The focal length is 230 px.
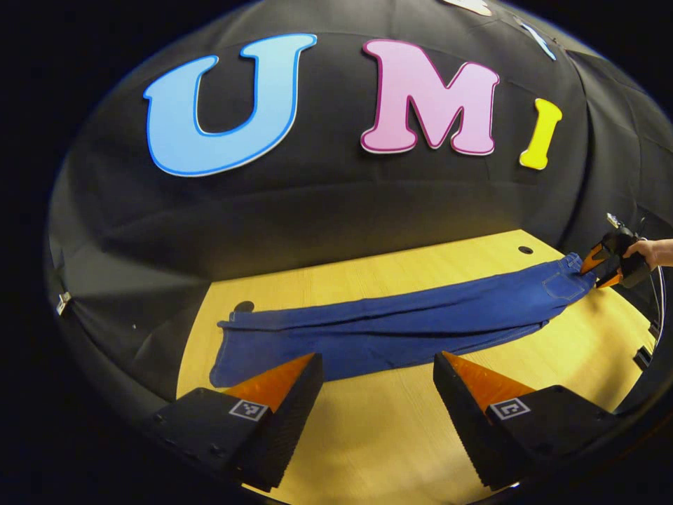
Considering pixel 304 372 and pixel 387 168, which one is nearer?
pixel 304 372

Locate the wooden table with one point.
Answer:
[378, 435]

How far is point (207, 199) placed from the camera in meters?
0.412

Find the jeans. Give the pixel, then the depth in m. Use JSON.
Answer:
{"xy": [378, 326], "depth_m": 0.393}

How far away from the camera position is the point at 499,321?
329mm

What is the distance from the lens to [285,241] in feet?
1.762

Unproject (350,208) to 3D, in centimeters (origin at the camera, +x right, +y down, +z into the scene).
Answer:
(2.9, -11.2, 49.7)

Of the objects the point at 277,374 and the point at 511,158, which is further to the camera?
the point at 511,158

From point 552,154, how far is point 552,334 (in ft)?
2.352

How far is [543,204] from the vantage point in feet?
1.942

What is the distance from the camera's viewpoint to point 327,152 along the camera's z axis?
0.394 metres

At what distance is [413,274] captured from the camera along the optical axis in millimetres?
534

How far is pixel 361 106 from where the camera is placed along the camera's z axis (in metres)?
0.337

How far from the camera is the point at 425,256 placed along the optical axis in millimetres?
598

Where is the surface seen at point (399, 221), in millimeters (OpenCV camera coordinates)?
(157, -91, 546)

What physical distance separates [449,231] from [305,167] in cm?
45.8

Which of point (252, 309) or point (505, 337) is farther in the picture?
point (252, 309)

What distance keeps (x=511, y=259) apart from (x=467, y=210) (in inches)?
8.76

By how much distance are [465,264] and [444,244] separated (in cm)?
12.1
